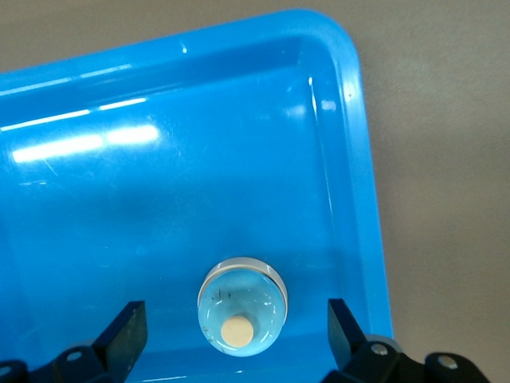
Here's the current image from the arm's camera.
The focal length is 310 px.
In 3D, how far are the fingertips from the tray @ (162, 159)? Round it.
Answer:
The tray @ (162, 159) is 0.11m away.
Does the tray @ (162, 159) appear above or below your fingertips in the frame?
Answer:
The tray @ (162, 159) appears above the fingertips in the frame.
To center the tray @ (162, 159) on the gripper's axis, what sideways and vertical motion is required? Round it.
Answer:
It's 0.06m to the left and 0.08m up in the gripper's frame.
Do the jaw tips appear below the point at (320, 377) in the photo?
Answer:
No.
